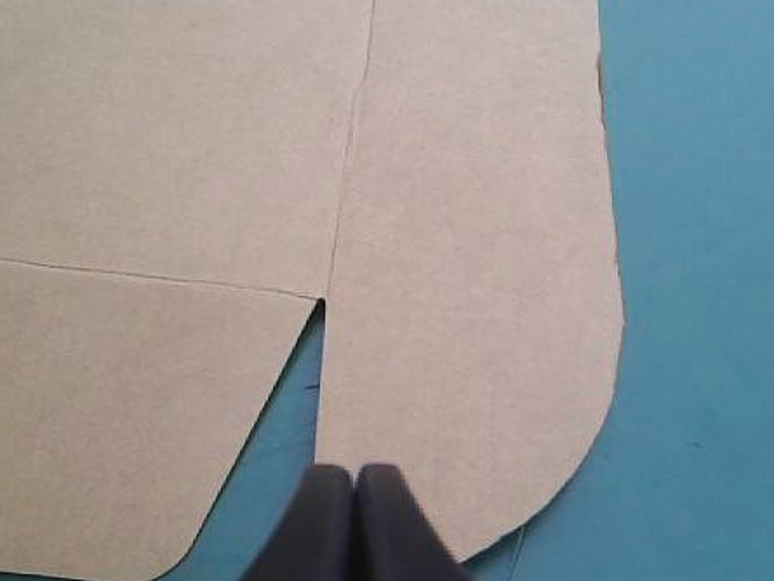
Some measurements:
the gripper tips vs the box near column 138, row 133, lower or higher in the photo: lower
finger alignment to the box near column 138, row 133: left 8 cm / up 2 cm
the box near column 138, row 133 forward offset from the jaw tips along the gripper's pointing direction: 21 cm
